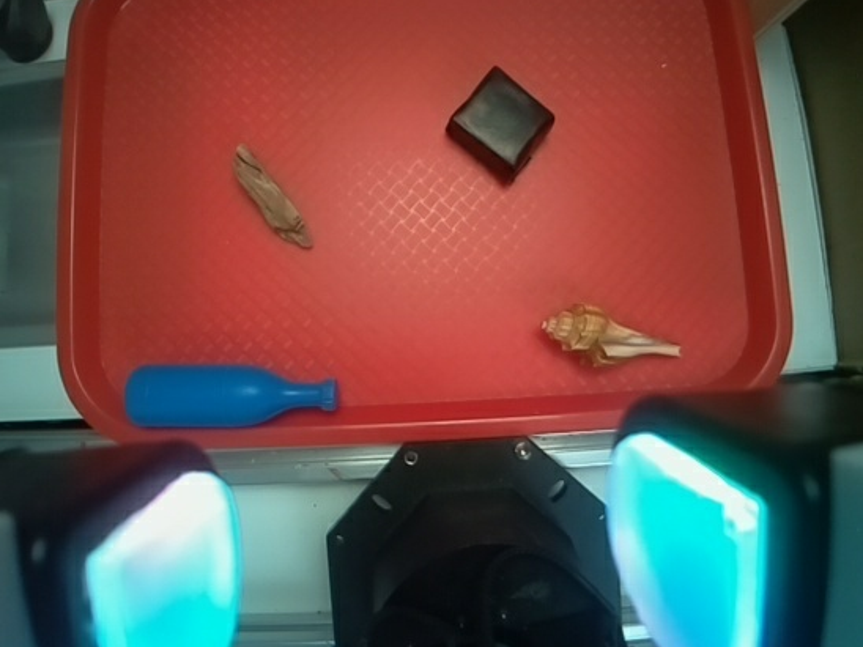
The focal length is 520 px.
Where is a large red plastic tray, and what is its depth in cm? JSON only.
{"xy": [109, 221], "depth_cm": 30.7}
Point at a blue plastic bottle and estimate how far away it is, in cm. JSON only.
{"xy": [225, 395], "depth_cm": 27.6}
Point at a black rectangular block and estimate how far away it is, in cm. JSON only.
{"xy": [501, 120], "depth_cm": 29.8}
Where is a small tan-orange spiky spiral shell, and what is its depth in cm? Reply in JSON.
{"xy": [603, 336], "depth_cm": 29.2}
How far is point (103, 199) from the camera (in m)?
0.31
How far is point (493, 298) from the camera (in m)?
0.30
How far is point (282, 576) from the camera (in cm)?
29.5
